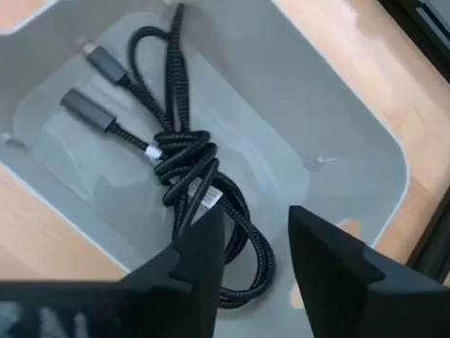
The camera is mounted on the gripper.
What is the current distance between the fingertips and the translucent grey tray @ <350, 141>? 10.8 centimeters.
